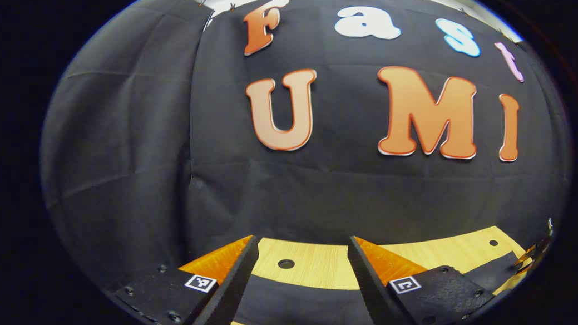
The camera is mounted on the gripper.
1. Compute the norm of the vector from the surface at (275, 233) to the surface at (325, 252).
~20.5 cm.
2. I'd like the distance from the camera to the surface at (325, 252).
~50.1 cm.
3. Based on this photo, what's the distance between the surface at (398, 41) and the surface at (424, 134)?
~31.5 cm.
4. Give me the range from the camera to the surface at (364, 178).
~48.0 cm.
